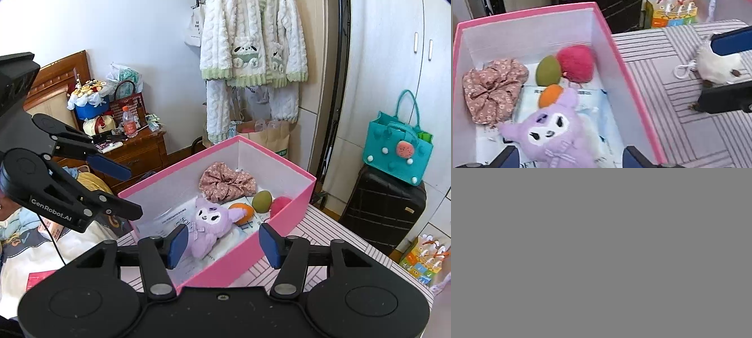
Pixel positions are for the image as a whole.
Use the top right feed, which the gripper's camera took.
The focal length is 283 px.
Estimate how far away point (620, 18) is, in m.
1.10
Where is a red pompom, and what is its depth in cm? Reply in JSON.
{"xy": [576, 63], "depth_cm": 42.4}
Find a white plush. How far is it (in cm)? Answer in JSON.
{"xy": [718, 70], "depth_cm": 39.9}
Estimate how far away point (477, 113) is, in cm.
35.7
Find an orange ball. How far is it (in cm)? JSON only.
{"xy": [550, 95], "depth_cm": 36.1}
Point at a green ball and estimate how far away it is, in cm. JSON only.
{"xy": [548, 70], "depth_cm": 41.3}
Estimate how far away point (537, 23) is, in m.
0.41
